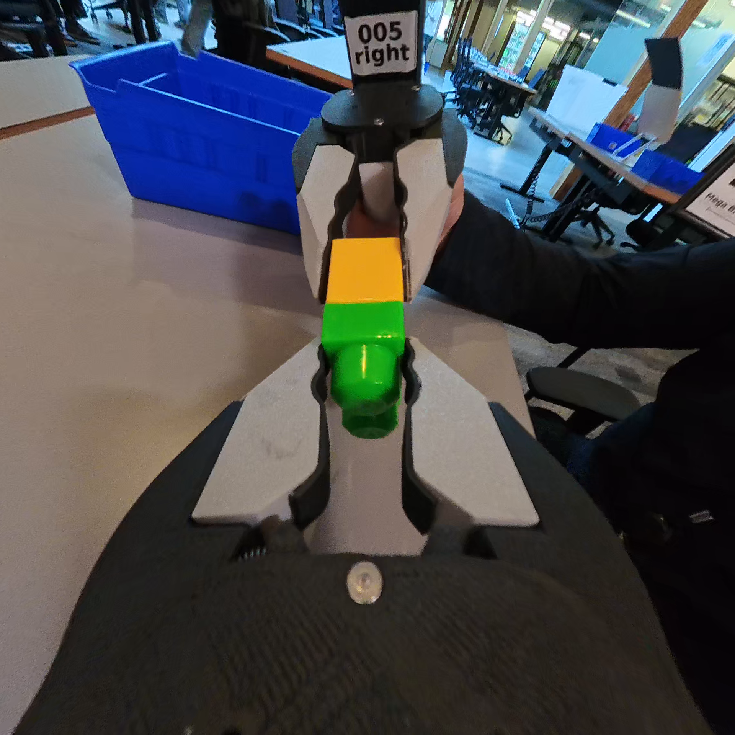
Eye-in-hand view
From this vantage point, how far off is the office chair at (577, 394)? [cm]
55.1 centimeters

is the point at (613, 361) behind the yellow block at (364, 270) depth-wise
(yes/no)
yes

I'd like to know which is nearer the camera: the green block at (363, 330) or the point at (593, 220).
the green block at (363, 330)

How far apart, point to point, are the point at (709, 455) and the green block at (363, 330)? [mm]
383 millimeters

